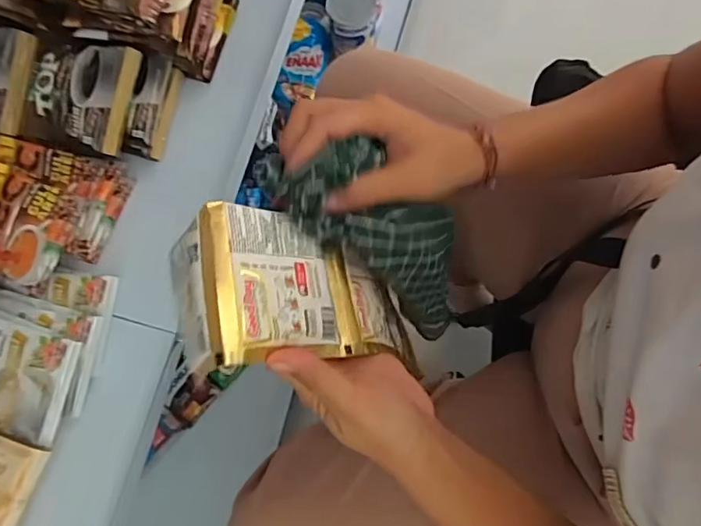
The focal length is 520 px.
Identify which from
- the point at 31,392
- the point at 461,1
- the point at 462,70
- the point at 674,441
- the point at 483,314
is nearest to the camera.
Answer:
the point at 674,441

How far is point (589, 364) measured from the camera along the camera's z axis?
1.325 feet

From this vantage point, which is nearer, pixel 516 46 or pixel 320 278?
pixel 320 278

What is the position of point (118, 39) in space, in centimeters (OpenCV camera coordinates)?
(-19.3, -18.7, 43.8)

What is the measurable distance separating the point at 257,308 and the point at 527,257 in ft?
1.183

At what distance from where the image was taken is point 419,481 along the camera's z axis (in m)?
0.301

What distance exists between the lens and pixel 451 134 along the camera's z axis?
0.330m

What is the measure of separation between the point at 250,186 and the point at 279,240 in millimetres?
549

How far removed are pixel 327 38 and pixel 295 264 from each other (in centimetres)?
63.9

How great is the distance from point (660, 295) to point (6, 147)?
1.664ft

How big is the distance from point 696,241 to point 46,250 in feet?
1.429

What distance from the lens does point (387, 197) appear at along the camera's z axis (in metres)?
0.315

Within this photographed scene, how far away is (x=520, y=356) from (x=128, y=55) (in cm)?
48.8

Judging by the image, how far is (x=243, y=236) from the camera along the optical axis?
276 mm

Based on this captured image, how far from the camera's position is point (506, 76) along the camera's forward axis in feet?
5.623

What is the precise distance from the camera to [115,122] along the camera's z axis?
1.412 feet

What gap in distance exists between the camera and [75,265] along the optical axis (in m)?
0.470

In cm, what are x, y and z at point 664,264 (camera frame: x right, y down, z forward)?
(17.0, 0.1, 27.4)

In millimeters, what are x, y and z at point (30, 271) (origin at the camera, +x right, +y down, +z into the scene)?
(-247, 7, 407)

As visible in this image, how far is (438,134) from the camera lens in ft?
1.081

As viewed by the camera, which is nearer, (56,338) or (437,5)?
(56,338)

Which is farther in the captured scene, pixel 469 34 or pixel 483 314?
pixel 469 34

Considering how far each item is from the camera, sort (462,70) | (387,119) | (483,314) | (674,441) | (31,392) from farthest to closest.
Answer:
(462,70) → (483,314) → (31,392) → (387,119) → (674,441)
